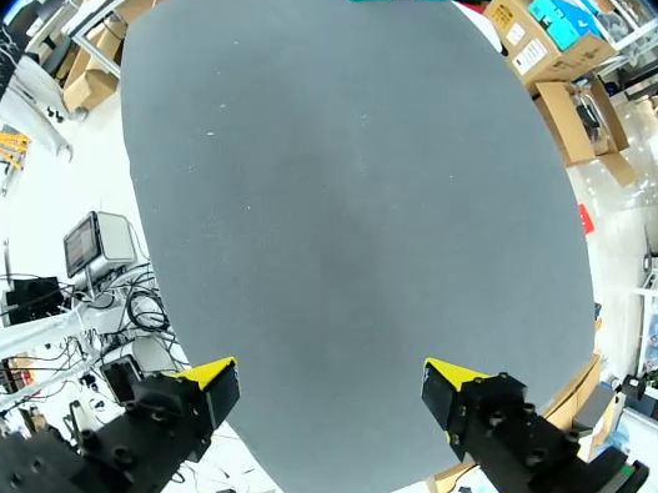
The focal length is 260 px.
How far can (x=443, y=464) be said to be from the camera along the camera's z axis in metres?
0.296

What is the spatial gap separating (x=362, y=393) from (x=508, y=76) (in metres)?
0.589

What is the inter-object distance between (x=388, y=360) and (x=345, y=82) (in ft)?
1.227

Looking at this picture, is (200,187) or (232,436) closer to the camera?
(200,187)

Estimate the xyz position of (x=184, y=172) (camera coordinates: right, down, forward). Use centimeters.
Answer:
(-19.5, -10.2, 30.7)

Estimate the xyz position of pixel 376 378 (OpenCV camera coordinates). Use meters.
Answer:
(0.061, 0.168, 0.300)

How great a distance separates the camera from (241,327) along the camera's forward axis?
300 mm

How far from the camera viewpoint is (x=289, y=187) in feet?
1.007

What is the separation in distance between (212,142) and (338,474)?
524 millimetres

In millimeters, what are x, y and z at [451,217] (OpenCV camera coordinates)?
(156, -38, 309)

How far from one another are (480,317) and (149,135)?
21.76 inches

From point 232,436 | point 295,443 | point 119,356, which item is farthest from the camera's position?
point 232,436

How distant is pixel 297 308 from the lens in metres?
0.302

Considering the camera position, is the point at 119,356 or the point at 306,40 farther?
the point at 119,356

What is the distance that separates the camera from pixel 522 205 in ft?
1.027

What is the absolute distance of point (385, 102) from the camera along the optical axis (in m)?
0.314

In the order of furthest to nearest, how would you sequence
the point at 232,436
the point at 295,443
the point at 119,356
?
the point at 232,436 > the point at 119,356 > the point at 295,443

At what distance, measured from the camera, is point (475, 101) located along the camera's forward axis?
31.8 cm

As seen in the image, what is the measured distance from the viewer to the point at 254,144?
30.8cm

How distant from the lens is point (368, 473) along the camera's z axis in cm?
29.4

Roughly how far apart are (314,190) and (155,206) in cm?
22.3

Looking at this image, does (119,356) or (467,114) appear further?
(119,356)

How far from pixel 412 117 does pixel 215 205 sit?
28.3 centimetres
